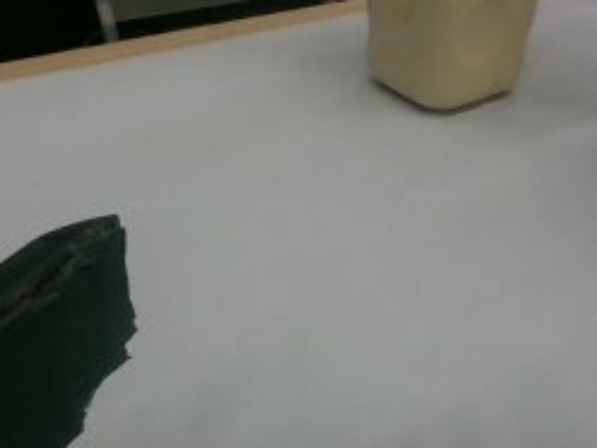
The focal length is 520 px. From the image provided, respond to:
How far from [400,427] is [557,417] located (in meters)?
0.051

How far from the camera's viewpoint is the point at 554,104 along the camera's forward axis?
1.067 ft

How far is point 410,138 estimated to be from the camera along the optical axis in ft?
0.979

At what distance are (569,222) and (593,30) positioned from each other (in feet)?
0.922

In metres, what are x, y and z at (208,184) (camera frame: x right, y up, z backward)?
(-0.045, 0.020, -0.271)

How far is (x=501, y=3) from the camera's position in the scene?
0.280 metres

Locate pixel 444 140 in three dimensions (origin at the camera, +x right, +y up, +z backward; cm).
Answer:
(8.4, 4.8, -29.5)

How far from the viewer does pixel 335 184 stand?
0.266 m

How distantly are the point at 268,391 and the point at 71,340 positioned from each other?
112 millimetres

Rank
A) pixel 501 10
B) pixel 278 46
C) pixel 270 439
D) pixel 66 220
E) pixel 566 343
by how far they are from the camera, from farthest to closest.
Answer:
1. pixel 278 46
2. pixel 501 10
3. pixel 66 220
4. pixel 566 343
5. pixel 270 439

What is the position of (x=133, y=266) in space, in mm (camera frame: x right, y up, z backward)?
(-69, -18, -226)

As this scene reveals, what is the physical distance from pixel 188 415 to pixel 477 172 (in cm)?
18.6

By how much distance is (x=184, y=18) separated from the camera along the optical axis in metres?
1.701

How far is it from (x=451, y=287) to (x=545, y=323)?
0.038 m

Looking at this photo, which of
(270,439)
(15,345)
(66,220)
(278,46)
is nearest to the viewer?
(15,345)

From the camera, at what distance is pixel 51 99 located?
354mm

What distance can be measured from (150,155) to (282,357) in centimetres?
15.8

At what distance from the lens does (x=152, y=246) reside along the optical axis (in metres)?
0.236

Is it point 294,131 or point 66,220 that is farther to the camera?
point 294,131

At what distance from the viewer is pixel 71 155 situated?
0.980 ft

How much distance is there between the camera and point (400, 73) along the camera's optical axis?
0.319m

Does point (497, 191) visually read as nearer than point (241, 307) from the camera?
No

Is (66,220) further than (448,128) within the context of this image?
No
